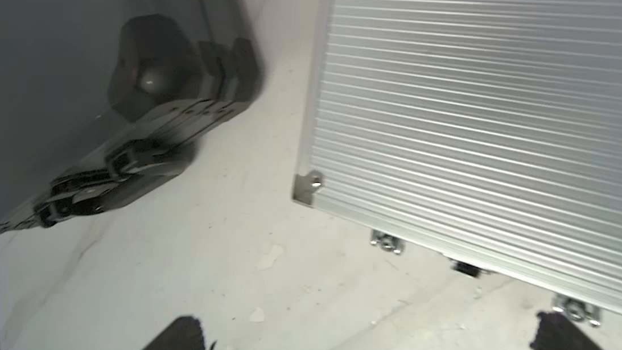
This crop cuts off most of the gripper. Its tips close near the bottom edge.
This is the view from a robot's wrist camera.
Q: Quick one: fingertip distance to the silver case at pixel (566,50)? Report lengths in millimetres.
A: 139 mm
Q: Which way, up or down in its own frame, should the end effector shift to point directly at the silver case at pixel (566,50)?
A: up
